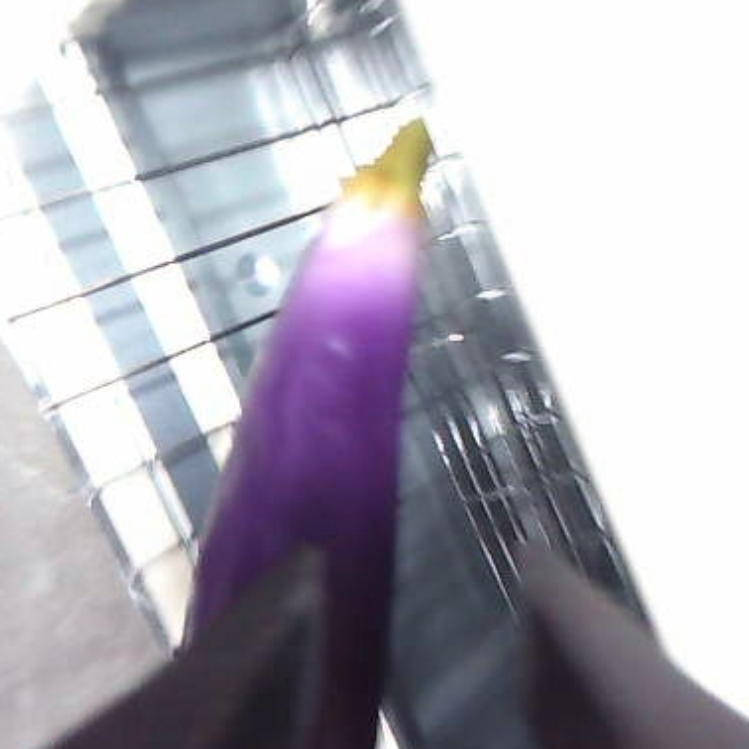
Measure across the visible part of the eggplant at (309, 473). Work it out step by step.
True size ≈ 2.5 cm
Edges: (223, 466), (397, 481)
Size in pixels = √((397 − 223)² + (481 − 466)²) = 175 px
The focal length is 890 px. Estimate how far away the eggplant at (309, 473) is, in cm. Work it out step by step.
Distance = focal length × true size ÷ size in pixels = 890 × 2.5 ÷ 175 = 12.7 cm
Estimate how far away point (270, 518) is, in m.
0.12
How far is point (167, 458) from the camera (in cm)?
31.2
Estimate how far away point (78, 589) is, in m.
0.29
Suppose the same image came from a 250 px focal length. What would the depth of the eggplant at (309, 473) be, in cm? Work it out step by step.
Distance = focal length × true size ÷ size in pixels = 250 × 2.5 ÷ 175 = 3.6 cm
